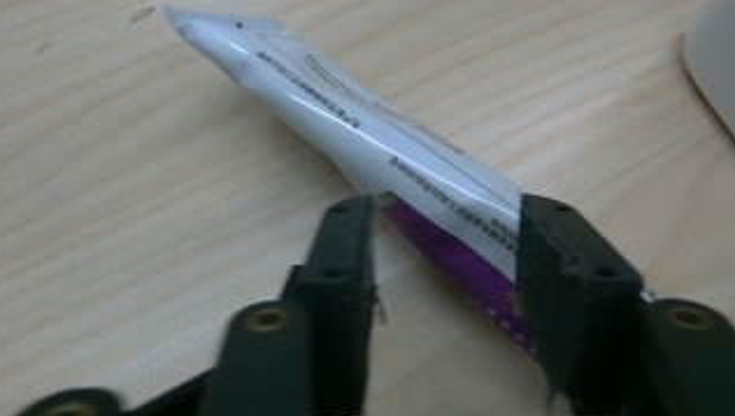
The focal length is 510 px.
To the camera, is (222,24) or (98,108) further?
(98,108)

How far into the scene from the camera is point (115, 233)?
0.152m

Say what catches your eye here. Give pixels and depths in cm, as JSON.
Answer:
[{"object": "tube", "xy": [380, 147], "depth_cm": 11.1}]

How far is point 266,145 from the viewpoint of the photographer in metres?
0.158

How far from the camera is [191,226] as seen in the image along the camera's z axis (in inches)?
5.95

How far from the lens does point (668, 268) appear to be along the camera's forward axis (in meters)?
0.138

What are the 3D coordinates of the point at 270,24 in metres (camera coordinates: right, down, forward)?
(-0.029, -0.055, 0.153)

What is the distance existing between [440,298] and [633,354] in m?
0.072

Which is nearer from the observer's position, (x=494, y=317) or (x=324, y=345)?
(x=324, y=345)

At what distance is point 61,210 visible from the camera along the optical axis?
0.509ft

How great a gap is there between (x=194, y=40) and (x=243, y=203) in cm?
4.7

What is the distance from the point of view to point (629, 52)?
161 millimetres

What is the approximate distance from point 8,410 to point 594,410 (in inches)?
5.64

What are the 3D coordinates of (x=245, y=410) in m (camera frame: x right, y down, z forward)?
(-0.013, 0.022, 0.056)

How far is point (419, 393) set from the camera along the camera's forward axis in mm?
132

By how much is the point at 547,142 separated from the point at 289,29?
9.3 cm

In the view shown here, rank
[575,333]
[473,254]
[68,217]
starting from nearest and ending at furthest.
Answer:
[575,333], [473,254], [68,217]

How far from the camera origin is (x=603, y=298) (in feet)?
0.226
